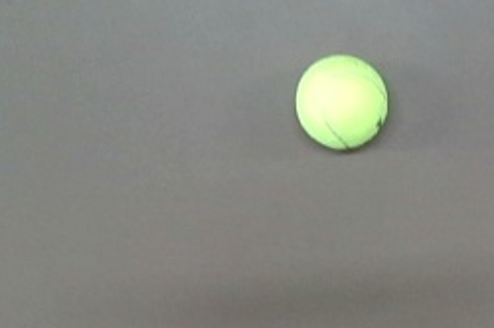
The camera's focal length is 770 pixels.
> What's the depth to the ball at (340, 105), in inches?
20.9 inches
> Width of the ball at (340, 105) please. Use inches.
2.6 inches
